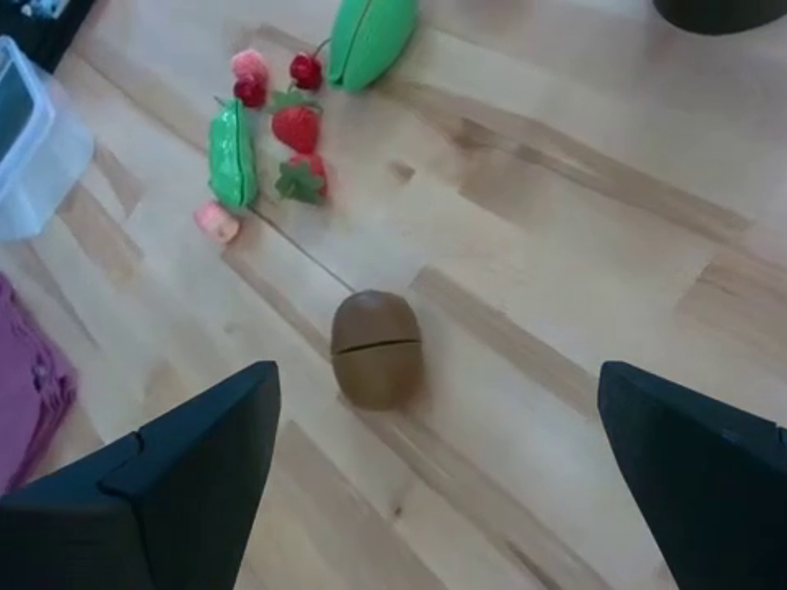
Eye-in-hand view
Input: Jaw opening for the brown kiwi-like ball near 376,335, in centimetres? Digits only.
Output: 4.7
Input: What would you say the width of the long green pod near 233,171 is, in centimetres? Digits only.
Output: 3.2
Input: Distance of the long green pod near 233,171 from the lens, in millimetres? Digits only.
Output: 385
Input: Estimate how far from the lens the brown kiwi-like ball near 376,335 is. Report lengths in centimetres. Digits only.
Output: 27.5
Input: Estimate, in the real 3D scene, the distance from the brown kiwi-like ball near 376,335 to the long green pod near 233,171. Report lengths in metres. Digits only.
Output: 0.190
